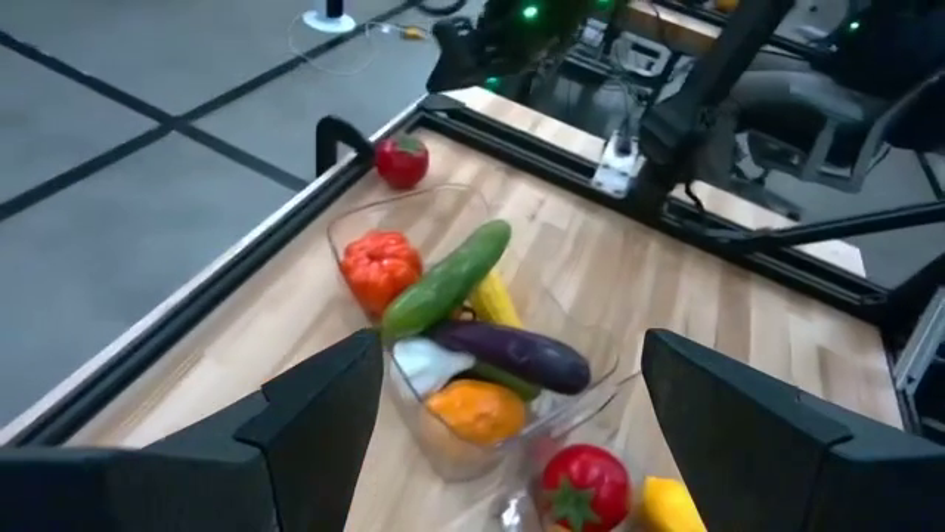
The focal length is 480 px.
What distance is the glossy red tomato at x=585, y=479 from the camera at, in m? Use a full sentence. The camera is separated from the glossy red tomato at x=585, y=479 by 0.361 m.
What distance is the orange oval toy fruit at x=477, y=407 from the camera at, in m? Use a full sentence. The camera is separated from the orange oval toy fruit at x=477, y=407 by 0.392 m.
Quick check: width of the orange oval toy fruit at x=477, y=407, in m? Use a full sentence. The orange oval toy fruit at x=477, y=407 has a width of 0.064 m.
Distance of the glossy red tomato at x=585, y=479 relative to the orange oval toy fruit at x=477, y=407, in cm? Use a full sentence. Measured point to point, the orange oval toy fruit at x=477, y=407 and the glossy red tomato at x=585, y=479 are 9.9 cm apart.
